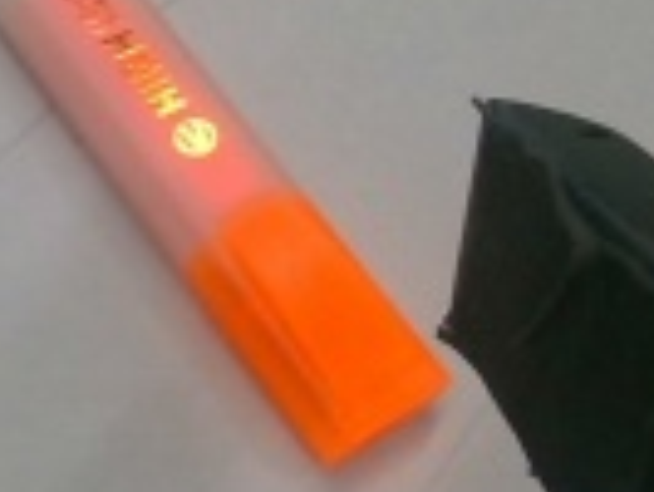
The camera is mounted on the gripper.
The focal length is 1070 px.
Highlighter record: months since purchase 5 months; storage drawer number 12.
Question: Which is nearest the camera out of the orange plastic highlighter at (194, 174) and point (292, 115)? Answer in JSON.
Answer: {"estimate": "orange plastic highlighter at (194, 174)"}

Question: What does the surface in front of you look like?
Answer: It is a plain, light grey surface.

Question: Any idea how far point (292, 115) is from the orange plastic highlighter at (194, 174) (cm)? Answer in JSON.
Answer: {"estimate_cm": 3.4}

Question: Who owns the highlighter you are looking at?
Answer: I can't tell from the photo.

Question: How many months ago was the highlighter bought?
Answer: 5 months ago

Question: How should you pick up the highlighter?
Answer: Grip it gently across the middle of its barrel, with your fingers on its two long sides.

